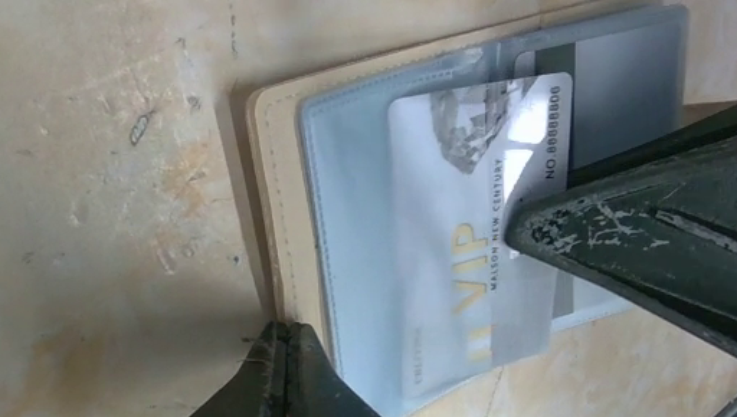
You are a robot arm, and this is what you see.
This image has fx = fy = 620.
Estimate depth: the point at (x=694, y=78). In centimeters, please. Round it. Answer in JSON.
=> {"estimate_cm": 25}
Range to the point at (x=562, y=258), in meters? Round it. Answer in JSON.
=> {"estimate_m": 0.17}
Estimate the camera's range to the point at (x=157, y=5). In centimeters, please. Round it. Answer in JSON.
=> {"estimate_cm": 12}
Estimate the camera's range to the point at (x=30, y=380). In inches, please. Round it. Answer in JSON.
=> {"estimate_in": 4}
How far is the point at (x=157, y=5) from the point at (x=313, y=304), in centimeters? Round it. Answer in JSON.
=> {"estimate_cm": 8}
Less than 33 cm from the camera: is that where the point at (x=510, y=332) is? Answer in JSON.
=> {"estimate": true}
